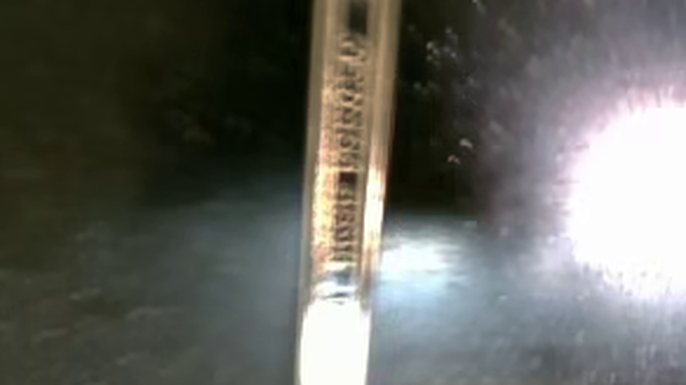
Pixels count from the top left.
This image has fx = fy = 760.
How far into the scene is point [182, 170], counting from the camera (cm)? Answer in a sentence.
In this image, the depth of point [182, 170] is roughly 13.7 centimetres.
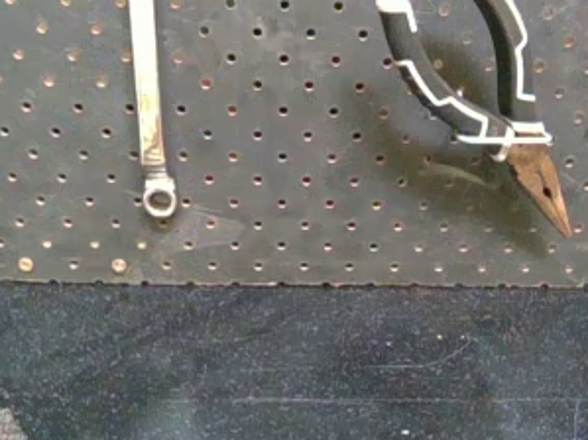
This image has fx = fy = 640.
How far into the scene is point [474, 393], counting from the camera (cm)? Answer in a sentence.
In this image, the depth of point [474, 393] is roughly 30.5 centimetres.
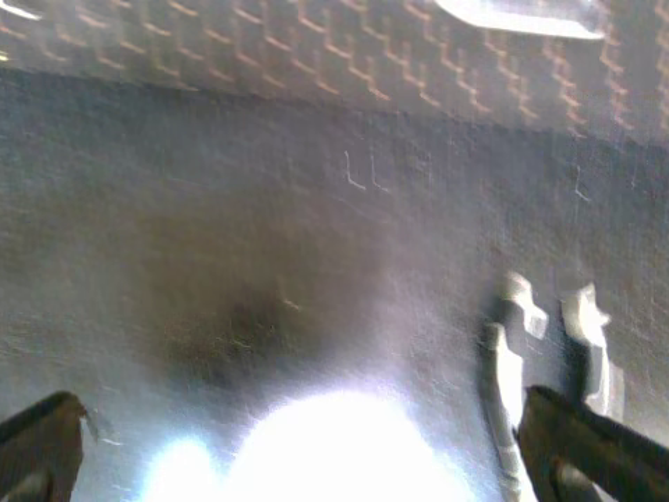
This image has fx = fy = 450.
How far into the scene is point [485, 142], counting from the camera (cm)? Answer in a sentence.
In this image, the depth of point [485, 142] is roughly 24.3 centimetres.
